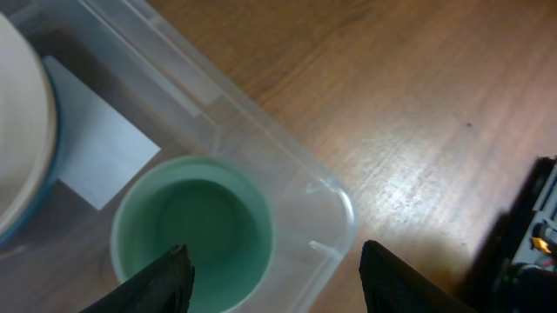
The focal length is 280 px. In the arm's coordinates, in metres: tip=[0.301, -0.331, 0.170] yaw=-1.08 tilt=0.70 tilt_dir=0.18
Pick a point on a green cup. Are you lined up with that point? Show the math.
Green cup: pixel (219, 229)
Spot straight below the gripper: (232, 232)
Offset right in the image ~ -0.011 m
Offset up in the image ~ 0.003 m
Image right, in the arm's axes = (cos(yaw), sin(yaw)) = (cos(-1.08), sin(-1.08)) = (0.471, -0.882)
Image up, in the arm's axes = (-sin(yaw), cos(yaw)) = (0.882, 0.471)
Move = offset right * image right + offset up * image up = -0.011 * (0.471, -0.882) + 0.003 * (0.882, 0.471) = (-0.003, 0.011) m
Target = tip + move = (0.301, -0.331) + (-0.003, 0.011) = (0.298, -0.320) m
Length of the move = sqrt((-0.003)**2 + 0.011**2) = 0.011 m
Lined up (within 0.02 m)? 0.011 < 0.02, so yes
